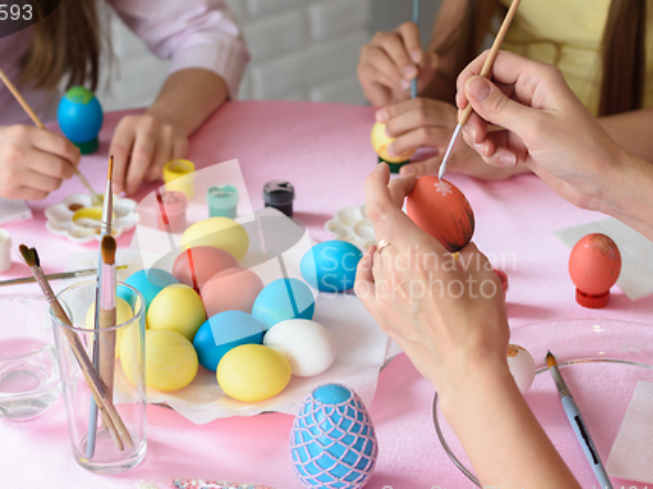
range the paintbrush located at <99, 296> to the clear glass located at <121, 380> - 60 mm
the spot at <503, 72> farther than the blue egg located at <334, 442> by - 132 mm
the paintbrush located at <99, 296> z distance from camera - 556 mm
camera-to-clear glass located at <121, 380> distance - 591 mm
the spot at <184, 364> distance from viewpoint - 650 mm
